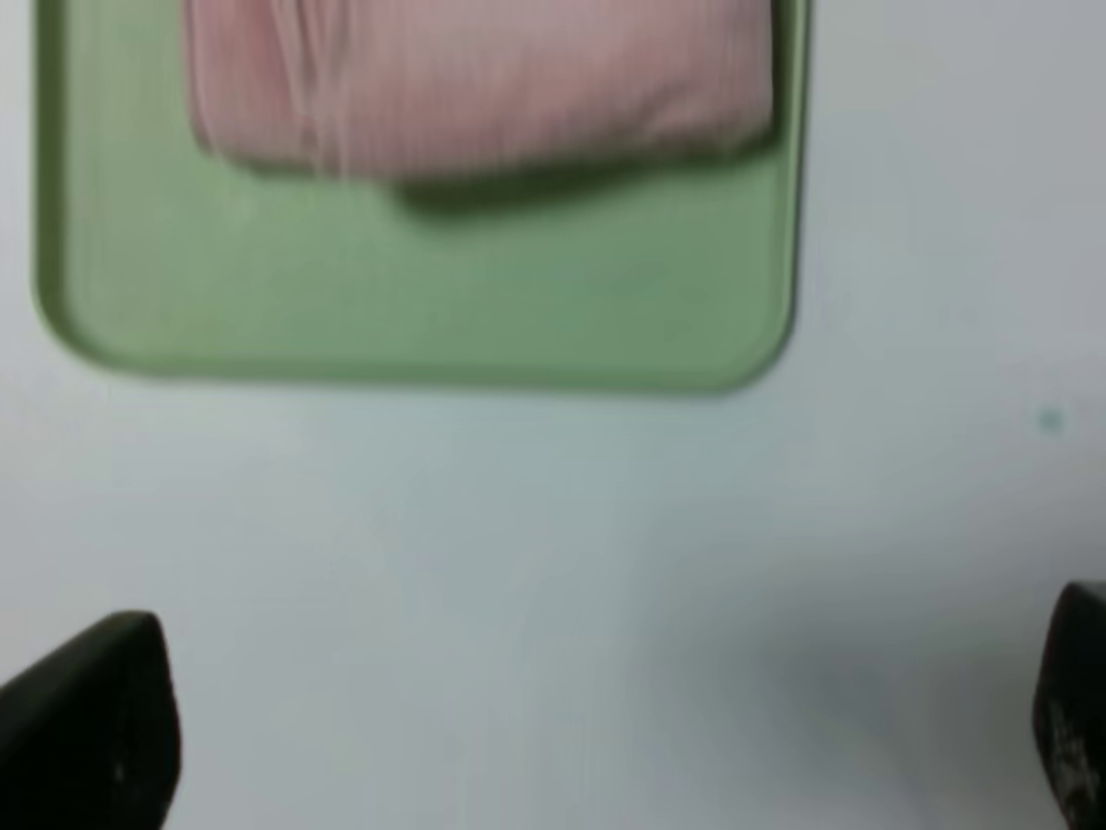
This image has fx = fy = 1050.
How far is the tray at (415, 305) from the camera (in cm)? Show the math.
Actual size ≈ 27.4 cm
Edge pixels: (35, 196), (799, 196)
Apparent size = 799 − 35 = 764 px
Depth = focal length × actual size / apparent size = 1050 × 27.4 / 764 = 37.7 cm
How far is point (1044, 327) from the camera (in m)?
0.377
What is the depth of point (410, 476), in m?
0.389
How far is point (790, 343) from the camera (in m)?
0.381
